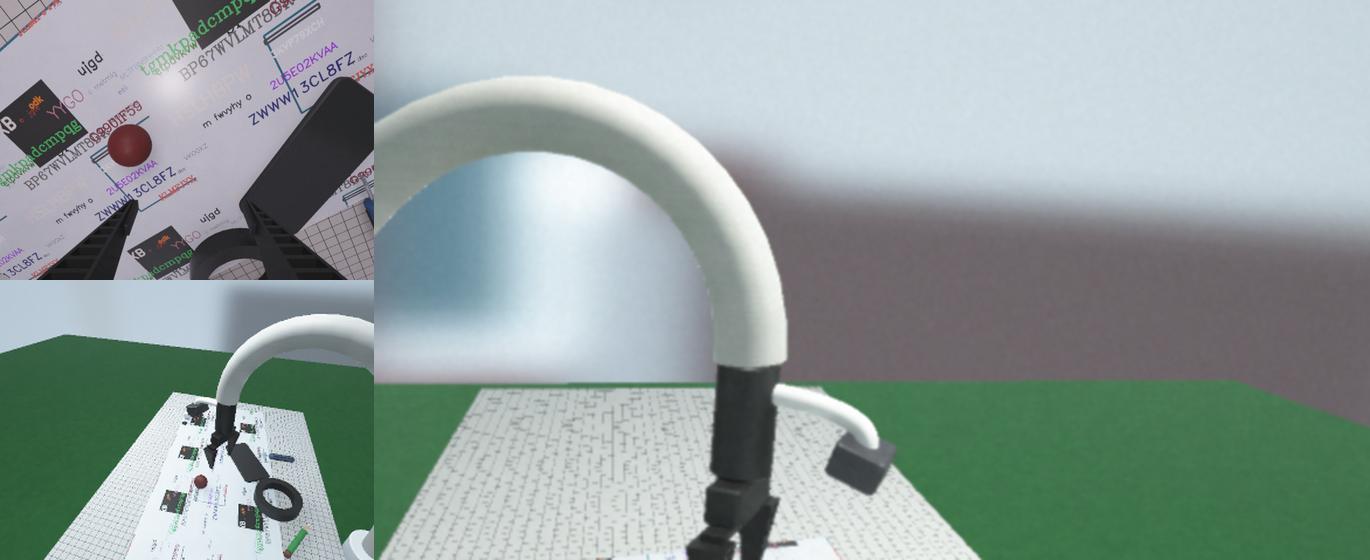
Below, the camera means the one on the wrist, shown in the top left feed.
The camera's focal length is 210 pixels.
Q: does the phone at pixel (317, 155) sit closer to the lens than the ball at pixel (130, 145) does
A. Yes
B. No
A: B. No
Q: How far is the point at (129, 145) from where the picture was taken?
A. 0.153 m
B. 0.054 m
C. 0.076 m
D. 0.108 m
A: A. 0.153 m
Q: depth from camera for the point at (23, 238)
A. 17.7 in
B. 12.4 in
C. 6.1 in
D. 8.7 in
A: D. 8.7 in
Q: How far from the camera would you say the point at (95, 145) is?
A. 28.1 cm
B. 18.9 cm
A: B. 18.9 cm
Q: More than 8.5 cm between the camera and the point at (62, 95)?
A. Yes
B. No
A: A. Yes
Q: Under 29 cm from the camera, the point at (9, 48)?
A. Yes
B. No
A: A. Yes
